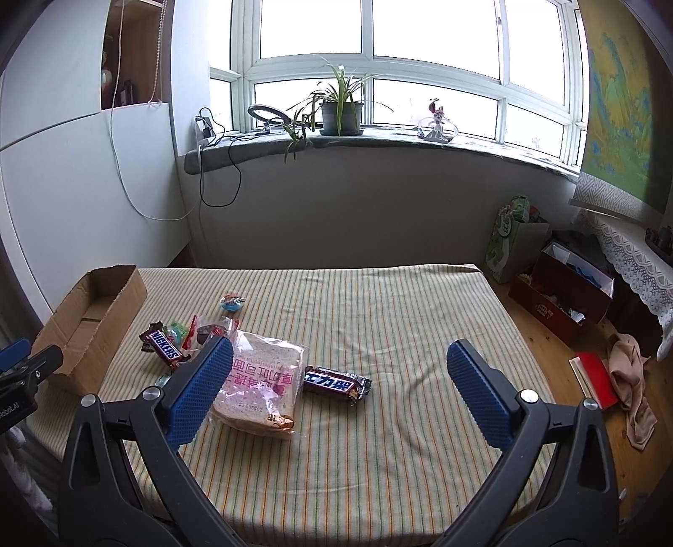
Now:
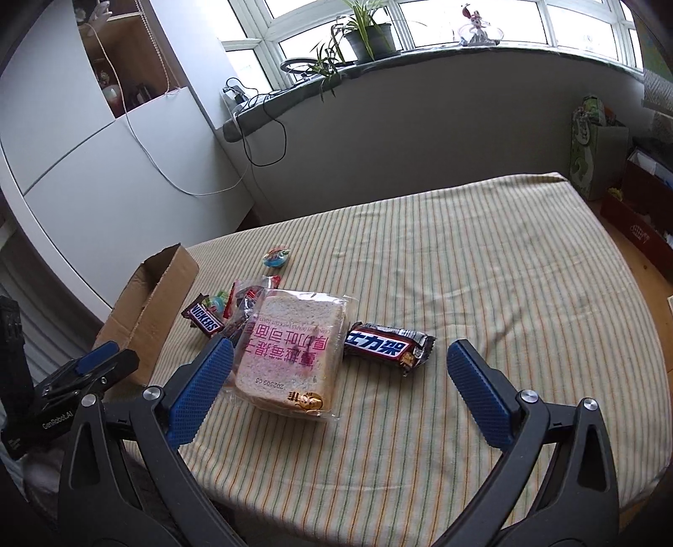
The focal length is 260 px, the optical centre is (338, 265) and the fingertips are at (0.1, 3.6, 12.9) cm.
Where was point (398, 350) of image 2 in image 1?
[346, 387]
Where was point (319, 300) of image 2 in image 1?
[281, 346]
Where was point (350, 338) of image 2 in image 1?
[307, 377]
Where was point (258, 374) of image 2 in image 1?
[235, 400]
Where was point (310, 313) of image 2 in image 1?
[275, 355]
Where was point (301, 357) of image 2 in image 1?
[272, 388]
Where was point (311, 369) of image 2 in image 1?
[281, 398]
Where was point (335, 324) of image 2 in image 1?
[296, 365]
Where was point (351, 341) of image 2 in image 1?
[308, 379]
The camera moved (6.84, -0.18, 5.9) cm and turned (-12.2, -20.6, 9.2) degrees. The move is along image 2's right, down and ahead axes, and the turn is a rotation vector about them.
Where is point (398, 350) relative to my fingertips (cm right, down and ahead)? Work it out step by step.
In image 1: (346, 387)
Lens distortion: small
With the camera's turn undone = (346, 387) rotated by (12.2, 20.6, -9.2) degrees = (457, 322)
Disparity in x = 457 - 398 = 59 px
Pixels from centre = 457 - 338 = 119 px
Depth = (focal length * move right - pixels from centre * move ahead) / disparity = (260 * 6.84 - 119 * 5.9) / 59 = (1778.4 - 702.1) / 59 = 1076.3 / 59 = 18.2 cm
Right of the camera: about 4.5 cm
Down from the camera: about 6.3 cm
From the fingertips = (right, down, depth) - fingertips = (4.5, 6.3, 18.2) - (0.1, 3.6, 12.9) = (4.4, 2.7, 5.3) cm
Between the fingers? no
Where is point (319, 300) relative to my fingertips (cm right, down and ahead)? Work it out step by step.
In image 1: (281, 346)
Lens distortion: small
With the camera's turn undone = (281, 346) rotated by (12.2, 20.6, -9.2) degrees = (385, 288)
Disparity in x = 385 - 319 = 66 px
Pixels from centre = 385 - 338 = 47 px
Depth = (focal length * move right - pixels from centre * move ahead) / disparity = (260 * 6.84 - 47 * 5.9) / 66 = (1778.4 - 277.3) / 66 = 1501.1 / 66 = 22.7 cm
Right of the camera = (x - centre x) * depth / focal length = (319 - 338) * 22.7 / 260 = -1.7 cm
Down from the camera = (y - centre y) * depth / focal length = (300 - 265) * 22.7 / 260 = 3.1 cm
From the fingertips = (right, down, depth) - fingertips = (-1.7, 3.1, 22.7) - (0.1, 3.6, 12.9) = (-1.8, -0.5, 9.8) cm
Between the fingers? no
